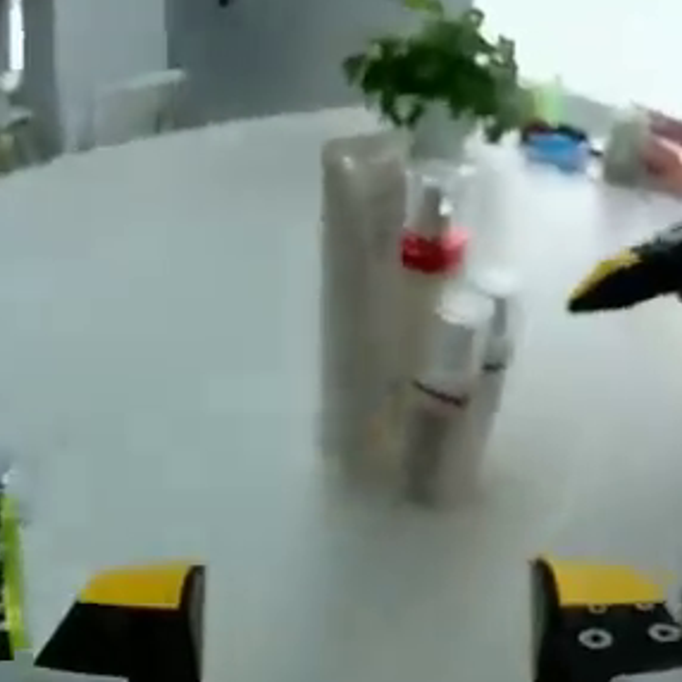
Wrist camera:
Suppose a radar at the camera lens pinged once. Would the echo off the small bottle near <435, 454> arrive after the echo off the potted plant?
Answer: no
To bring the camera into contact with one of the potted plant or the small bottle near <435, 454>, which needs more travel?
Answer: the potted plant
